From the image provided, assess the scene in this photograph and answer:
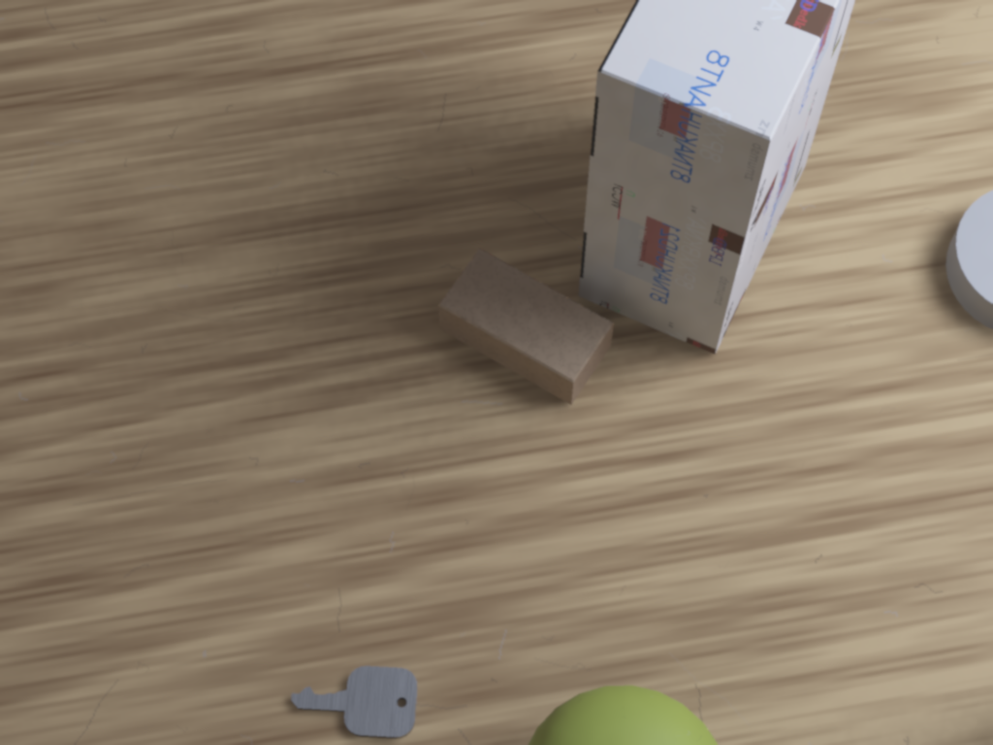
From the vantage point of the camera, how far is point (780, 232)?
775 millimetres

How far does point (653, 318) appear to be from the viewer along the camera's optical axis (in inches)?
29.44

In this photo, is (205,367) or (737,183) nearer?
(737,183)

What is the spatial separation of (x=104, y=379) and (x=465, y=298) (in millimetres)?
157

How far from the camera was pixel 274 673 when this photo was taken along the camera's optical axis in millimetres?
696

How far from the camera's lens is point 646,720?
2.036 feet

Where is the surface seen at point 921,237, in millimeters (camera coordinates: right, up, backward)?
(186, 59, -774)

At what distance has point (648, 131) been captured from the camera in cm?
62.3

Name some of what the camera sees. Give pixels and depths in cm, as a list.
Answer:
- key [369, 701]: 68.7 cm

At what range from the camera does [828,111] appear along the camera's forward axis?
800 millimetres

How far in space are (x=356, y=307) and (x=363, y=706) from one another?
0.174 m

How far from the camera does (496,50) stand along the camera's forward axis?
814 millimetres

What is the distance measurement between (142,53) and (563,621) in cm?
32.9

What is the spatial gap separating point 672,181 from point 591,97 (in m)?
0.169

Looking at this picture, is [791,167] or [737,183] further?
[791,167]

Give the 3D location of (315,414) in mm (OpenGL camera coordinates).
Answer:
(-76, -18, -741)

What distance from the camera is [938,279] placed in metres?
0.765
